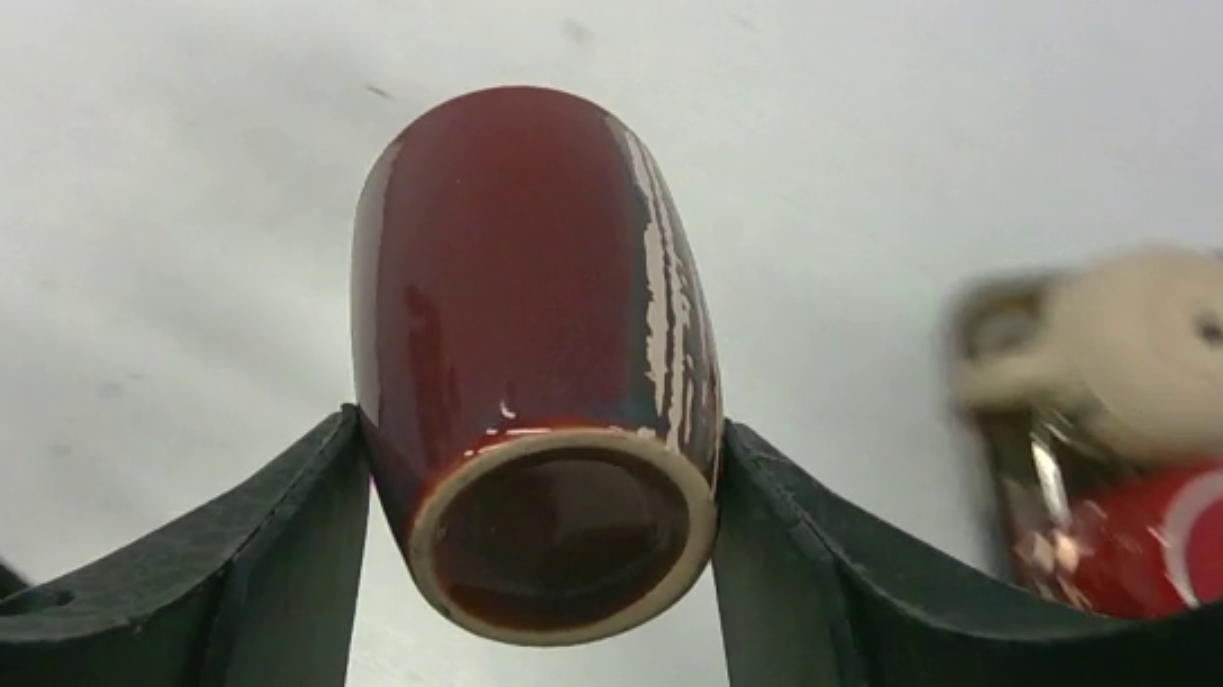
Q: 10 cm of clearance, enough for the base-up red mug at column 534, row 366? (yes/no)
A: Yes
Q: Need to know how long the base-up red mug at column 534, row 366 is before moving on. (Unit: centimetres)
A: About 9.0 cm
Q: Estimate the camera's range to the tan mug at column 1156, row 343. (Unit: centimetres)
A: About 37.4 cm
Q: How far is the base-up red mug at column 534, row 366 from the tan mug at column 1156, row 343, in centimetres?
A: About 36.6 cm
